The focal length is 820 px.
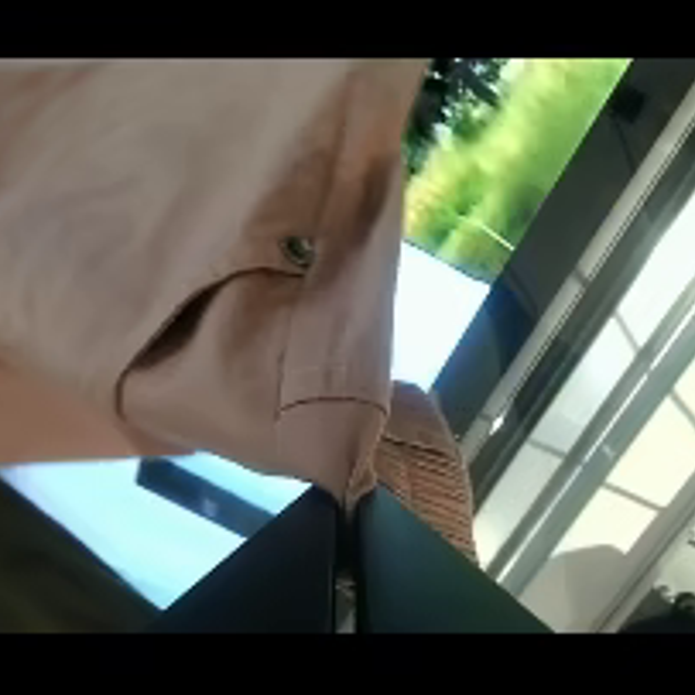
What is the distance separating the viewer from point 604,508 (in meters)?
0.47

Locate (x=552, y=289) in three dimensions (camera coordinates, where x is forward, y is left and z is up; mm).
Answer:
(441, -109, 31)

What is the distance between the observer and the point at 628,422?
0.46 m

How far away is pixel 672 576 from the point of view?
483mm

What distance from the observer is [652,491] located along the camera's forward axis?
1.529 feet

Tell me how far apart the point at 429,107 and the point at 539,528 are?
248mm

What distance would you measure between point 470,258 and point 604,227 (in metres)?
0.07

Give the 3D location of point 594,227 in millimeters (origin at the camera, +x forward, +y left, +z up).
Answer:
(425, -126, 61)

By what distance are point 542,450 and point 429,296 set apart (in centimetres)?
11.1

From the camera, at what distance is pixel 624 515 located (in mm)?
474

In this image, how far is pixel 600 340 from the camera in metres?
0.45

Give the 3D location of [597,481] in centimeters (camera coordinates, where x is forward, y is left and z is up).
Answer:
(46.9, -14.1, -7.6)

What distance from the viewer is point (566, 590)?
49.6 centimetres

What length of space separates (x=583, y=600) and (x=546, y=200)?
0.24m

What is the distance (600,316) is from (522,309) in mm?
41

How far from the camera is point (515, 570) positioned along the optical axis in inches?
19.57

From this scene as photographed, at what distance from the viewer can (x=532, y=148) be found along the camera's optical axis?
1.364 ft

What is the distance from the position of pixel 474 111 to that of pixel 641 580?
28.7 cm
